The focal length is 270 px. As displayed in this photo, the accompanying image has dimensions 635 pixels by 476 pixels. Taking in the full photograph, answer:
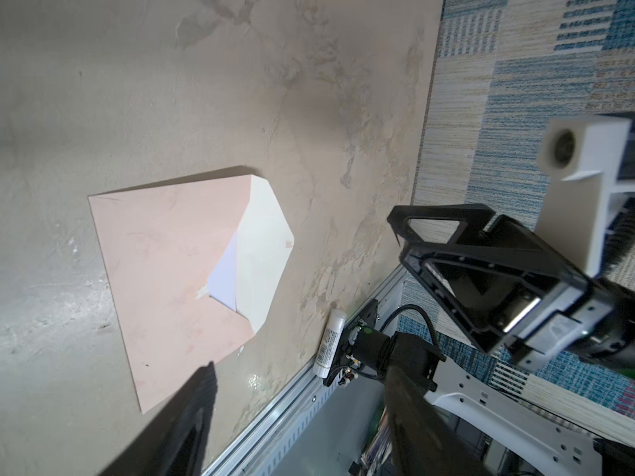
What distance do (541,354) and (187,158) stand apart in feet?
0.846

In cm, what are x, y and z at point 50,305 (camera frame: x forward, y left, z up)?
(13.8, 14.8, -3.5)

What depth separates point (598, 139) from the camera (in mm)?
155

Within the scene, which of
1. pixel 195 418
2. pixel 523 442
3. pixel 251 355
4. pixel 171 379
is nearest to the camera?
pixel 195 418

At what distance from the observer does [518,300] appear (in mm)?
170

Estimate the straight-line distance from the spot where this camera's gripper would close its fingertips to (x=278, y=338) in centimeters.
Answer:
24.7

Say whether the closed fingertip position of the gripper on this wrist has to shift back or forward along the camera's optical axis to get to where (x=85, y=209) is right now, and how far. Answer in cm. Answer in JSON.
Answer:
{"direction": "forward", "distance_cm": 4.5}

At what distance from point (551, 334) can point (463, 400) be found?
29.8 centimetres

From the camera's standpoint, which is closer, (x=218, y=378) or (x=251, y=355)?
(x=218, y=378)

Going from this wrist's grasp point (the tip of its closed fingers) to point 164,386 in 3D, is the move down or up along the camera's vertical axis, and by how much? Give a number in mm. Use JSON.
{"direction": "down", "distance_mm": 64}

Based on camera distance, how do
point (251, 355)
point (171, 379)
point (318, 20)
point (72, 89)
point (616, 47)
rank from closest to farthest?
point (72, 89), point (171, 379), point (318, 20), point (251, 355), point (616, 47)

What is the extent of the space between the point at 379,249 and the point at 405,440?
474 millimetres

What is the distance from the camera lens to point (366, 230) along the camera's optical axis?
471 mm

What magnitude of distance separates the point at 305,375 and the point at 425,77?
0.553m

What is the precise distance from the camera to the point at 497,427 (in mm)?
388

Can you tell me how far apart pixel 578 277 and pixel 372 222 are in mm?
334

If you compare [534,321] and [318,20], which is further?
[318,20]

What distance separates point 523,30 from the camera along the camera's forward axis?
50.9cm

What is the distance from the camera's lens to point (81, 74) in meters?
0.125

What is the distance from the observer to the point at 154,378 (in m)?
0.202

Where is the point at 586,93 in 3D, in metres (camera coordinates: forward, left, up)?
(0.488, -0.460, 0.233)

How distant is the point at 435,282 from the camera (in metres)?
0.180

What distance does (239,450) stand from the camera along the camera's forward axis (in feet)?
1.057

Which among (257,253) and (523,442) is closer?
(257,253)

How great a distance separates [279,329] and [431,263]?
21.1cm

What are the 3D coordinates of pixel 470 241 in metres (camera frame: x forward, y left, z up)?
(0.230, -0.125, -0.002)

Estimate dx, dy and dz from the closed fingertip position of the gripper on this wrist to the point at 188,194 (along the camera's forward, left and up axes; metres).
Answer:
(0.087, 0.084, 0.077)
